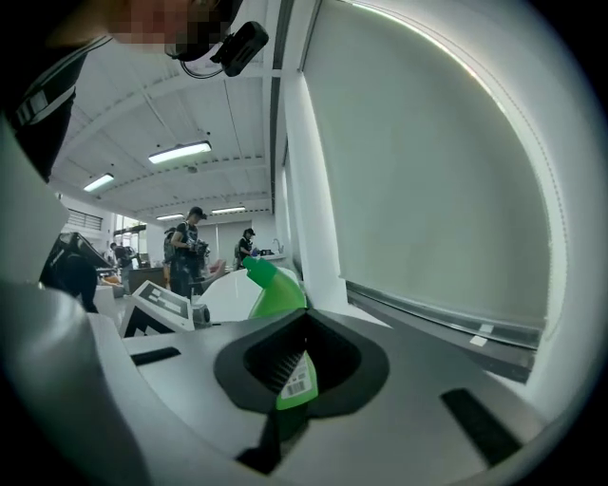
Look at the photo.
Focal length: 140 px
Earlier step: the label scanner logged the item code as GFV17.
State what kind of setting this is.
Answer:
It is an indoor room with a white ceiling, bright strip lights and a large pale blind.
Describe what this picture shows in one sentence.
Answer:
A fisheye view shows a green bottle with a slanted neck just beyond a dark gripper opening, with a large window blind on the right and people standing in the room behind.
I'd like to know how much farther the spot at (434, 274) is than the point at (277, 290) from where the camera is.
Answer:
Around 0.084 m.
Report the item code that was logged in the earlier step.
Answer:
The logged item code was GFV17.
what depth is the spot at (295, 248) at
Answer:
Around 2.048 m.
